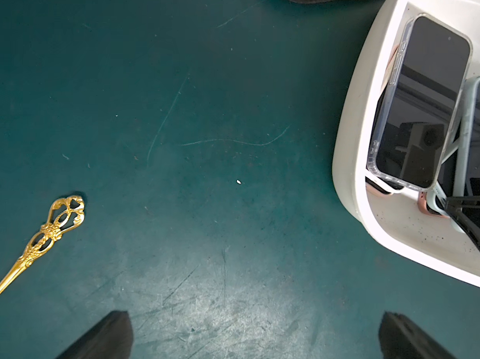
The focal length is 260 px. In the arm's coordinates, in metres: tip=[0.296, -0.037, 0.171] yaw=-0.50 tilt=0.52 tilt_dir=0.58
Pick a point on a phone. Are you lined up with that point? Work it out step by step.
Phone: at (418, 102)
Going straight down, the gripper lands at: (211, 234)
Error right in the image ≈ 0.197 m
Error up in the image ≈ 0.120 m
Image right, in the arm's axes = (cos(yaw), sin(yaw)) = (cos(-0.50), sin(-0.50)) = (0.878, -0.479)
Image up, in the arm's axes = (-sin(yaw), cos(yaw)) = (0.479, 0.878)
Move = error right * image right + error up * image up = 0.197 * (0.878, -0.479) + 0.120 * (0.479, 0.878) = (0.230, 0.011) m
New position = tip + move = (0.296, -0.037) + (0.230, 0.011) = (0.526, -0.026) m
Length of the move = sqrt(0.230^2 + 0.011^2) = 0.230 m
Lined up (within 0.02 m)? 0.230 >= 0.02, so no
